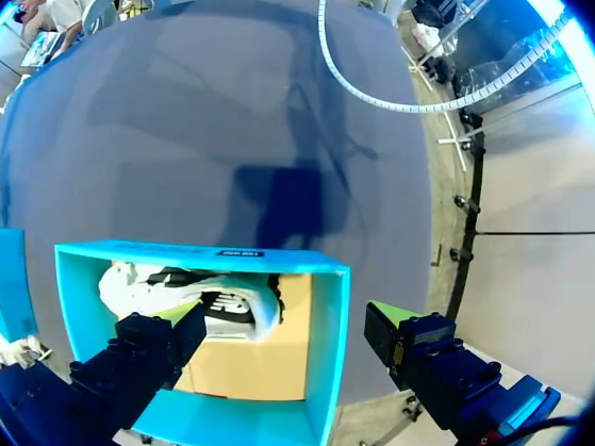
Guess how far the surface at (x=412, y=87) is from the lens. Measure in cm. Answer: Approx. 39.4 cm
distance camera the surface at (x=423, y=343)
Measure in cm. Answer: Approx. 6.4 cm
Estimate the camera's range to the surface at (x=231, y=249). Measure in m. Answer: Approx. 0.284 m
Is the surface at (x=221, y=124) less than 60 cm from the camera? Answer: Yes
